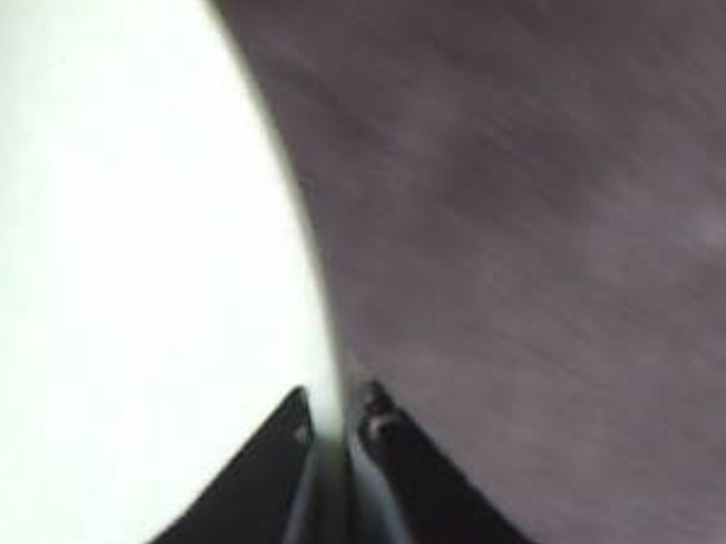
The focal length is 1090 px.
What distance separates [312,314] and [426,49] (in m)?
0.119

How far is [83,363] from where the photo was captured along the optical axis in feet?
0.521

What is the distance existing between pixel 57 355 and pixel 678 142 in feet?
0.382

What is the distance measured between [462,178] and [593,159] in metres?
0.027

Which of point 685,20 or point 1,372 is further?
point 685,20

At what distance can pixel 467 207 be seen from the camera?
0.219m

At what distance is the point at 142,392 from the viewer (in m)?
0.155

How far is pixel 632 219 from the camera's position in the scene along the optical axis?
8.06 inches

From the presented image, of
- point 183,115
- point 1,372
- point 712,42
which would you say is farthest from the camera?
point 712,42

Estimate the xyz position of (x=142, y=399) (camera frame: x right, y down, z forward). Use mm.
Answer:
(-31, 18, 155)

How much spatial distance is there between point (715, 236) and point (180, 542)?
135 mm

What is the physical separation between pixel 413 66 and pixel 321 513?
0.422ft

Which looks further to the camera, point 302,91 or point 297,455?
point 302,91

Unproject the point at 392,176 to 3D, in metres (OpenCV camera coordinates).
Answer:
(0.006, -0.020, 0.227)

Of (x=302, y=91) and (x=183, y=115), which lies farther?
(x=302, y=91)

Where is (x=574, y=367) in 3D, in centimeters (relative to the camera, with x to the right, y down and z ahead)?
(4.0, 1.8, 20.9)

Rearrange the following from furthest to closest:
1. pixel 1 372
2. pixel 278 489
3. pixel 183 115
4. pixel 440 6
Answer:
pixel 440 6
pixel 1 372
pixel 183 115
pixel 278 489

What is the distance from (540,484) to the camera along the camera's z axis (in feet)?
0.694

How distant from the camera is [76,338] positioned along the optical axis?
6.25 inches

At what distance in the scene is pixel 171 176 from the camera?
14.5 cm

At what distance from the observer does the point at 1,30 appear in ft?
0.494

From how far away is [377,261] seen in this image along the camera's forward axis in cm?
22.8

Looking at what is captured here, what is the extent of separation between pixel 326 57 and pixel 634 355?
0.298ft
